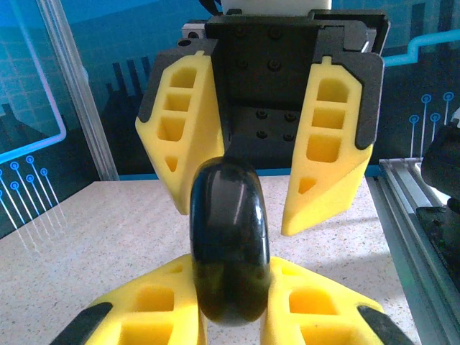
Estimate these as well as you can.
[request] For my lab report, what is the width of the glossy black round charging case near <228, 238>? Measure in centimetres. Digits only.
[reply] 1.9
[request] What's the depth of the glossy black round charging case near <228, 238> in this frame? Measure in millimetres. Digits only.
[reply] 62
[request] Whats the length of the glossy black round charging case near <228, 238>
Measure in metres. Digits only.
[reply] 0.042
